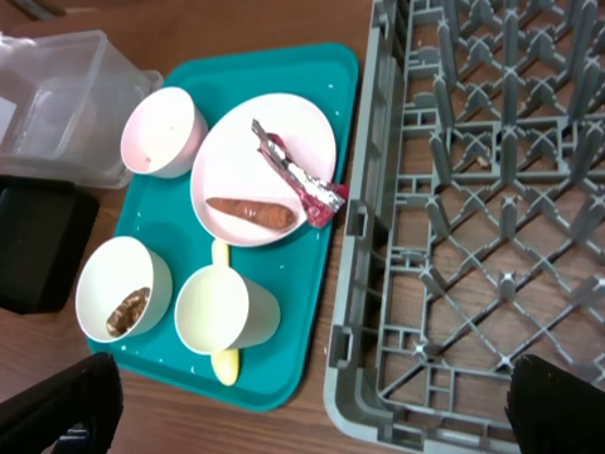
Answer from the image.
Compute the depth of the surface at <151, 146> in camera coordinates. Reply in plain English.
It's roughly 56.2 cm from the lens.
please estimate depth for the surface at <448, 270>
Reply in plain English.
It's roughly 36.1 cm from the lens.
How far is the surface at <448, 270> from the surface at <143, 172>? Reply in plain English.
Looks like 37.5 cm.
